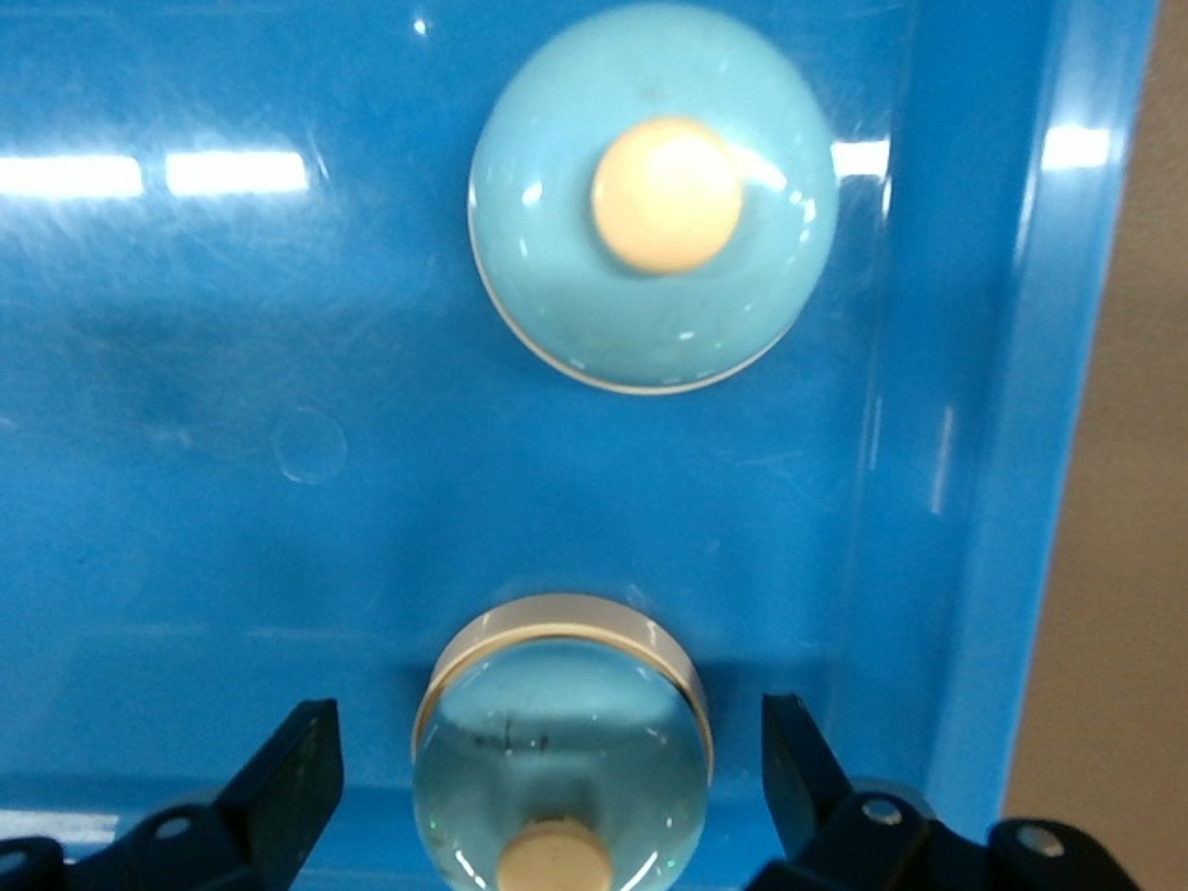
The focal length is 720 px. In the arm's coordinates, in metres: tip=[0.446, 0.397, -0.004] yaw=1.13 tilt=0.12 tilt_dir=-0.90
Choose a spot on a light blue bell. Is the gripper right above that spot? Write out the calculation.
Light blue bell: pixel (563, 741)
Where the gripper would land: (550, 709)
Error right in the picture ≈ 0.006 m
Error up in the picture ≈ 0.015 m, ignoring height (the point only appears below the landing spot because of the viewpoint)
Picture right, in the arm's axes = (cos(yaw), sin(yaw)) = (cos(1.13), sin(1.13)) = (0.427, 0.904)
Picture up, in the arm's axes = (-sin(yaw), cos(yaw)) = (-0.904, 0.427)
Move = error right * picture right + error up * picture up = 0.006 * (0.427, 0.904) + 0.015 * (-0.904, 0.427) = (-0.011, 0.012) m
Goal = tip + move = (0.446, 0.397) + (-0.011, 0.012) = (0.435, 0.409) m
Distance to move = sqrt((-0.011)^2 + 0.012^2) = 0.016 m
Lined up (within 0.02 m)? 0.016 < 0.02, so yes
